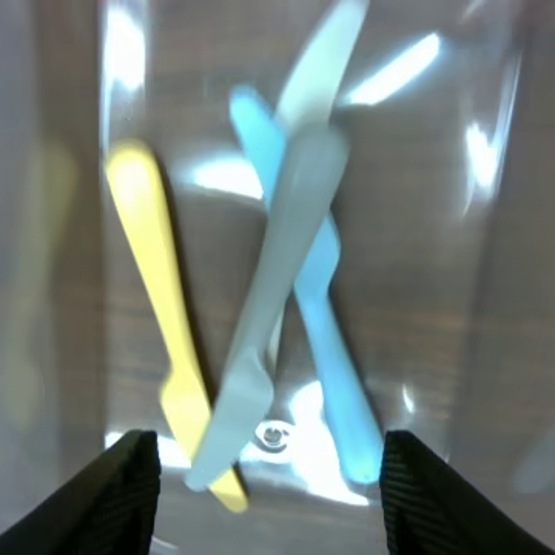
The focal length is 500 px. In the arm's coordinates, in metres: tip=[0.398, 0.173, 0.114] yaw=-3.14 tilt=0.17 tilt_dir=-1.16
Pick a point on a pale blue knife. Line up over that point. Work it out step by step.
Pale blue knife: pixel (355, 432)
Going straight down, the gripper lands at: (280, 295)
Error right in the picture ~ 0.033 m
Error up in the picture ~ -0.061 m
Picture right, in the arm's axes = (cos(yaw), sin(yaw)) = (cos(-3.14), sin(-3.14)) = (-1.000, -0.002)
Picture up, in the arm's axes = (-sin(yaw), cos(yaw)) = (0.002, -1.000)
Move = error right * picture right + error up * picture up = 0.033 * (-1.000, -0.002) + (-0.061) * (0.002, -1.000) = (-0.033, 0.061) m
New position = tip + move = (0.398, 0.173) + (-0.033, 0.061) = (0.365, 0.234) m
Length of the move = sqrt((-0.033)**2 + 0.061**2) = 0.069 m
Lined up before the move (within 0.02 m)? 0.069 >= 0.02, so no
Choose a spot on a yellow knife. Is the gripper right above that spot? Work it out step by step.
Yellow knife: pixel (133, 178)
Going straight down, the gripper lands at: (280, 295)
Error right in the picture ~ -0.059 m
Error up in the picture ~ 0.043 m
Picture right, in the arm's axes = (cos(yaw), sin(yaw)) = (cos(-3.14), sin(-3.14)) = (-1.000, -0.002)
Picture up, in the arm's axes = (-sin(yaw), cos(yaw)) = (0.002, -1.000)
Move = error right * picture right + error up * picture up = -0.059 * (-1.000, -0.002) + 0.043 * (0.002, -1.000) = (0.059, -0.043) m
New position = tip + move = (0.398, 0.173) + (0.059, -0.043) = (0.457, 0.130) m
Length of the move = sqrt(0.059**2 + (-0.043)**2) = 0.073 m
Lined up (within 0.02 m)? 0.073 >= 0.02, so no
